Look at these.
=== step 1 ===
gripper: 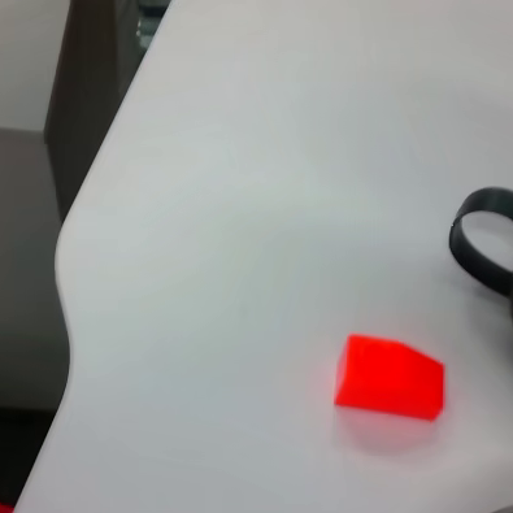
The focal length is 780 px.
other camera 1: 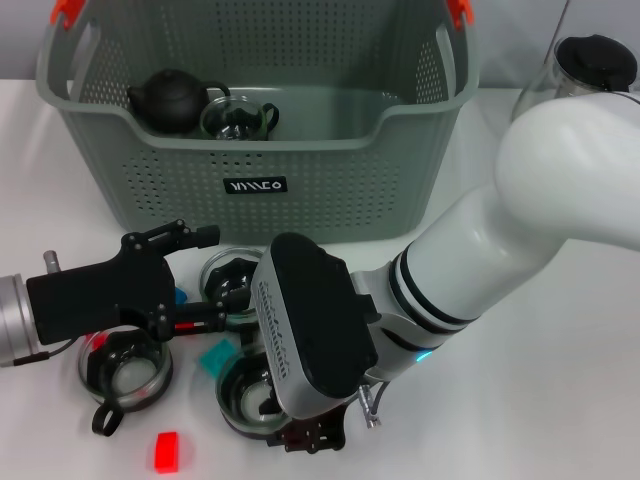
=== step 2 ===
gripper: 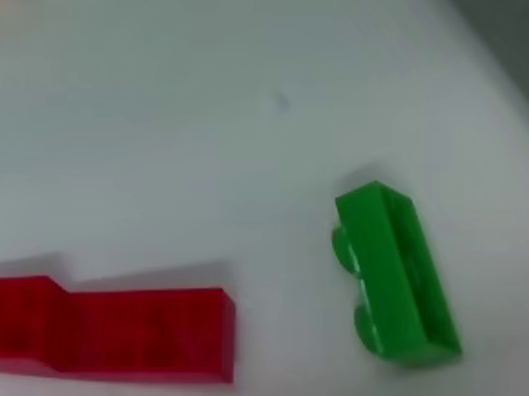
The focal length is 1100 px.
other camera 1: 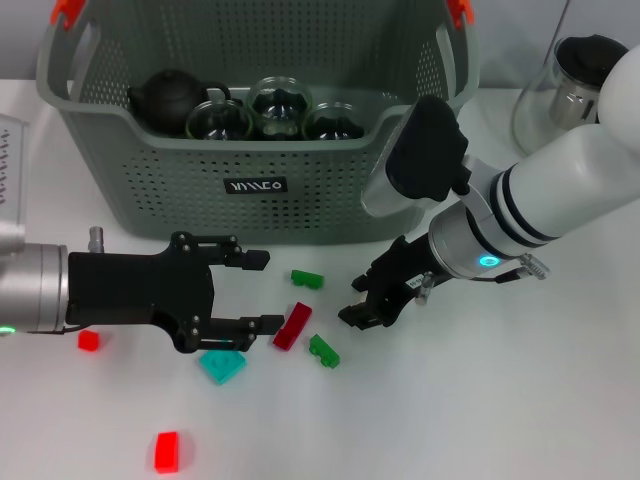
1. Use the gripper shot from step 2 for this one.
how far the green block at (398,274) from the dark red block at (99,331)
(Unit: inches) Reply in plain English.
The 3D distance between the green block at (398,274) and the dark red block at (99,331) comes to 2.2 inches.
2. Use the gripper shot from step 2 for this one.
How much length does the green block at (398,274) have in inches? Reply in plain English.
The actual length of the green block at (398,274) is close to 1.3 inches.
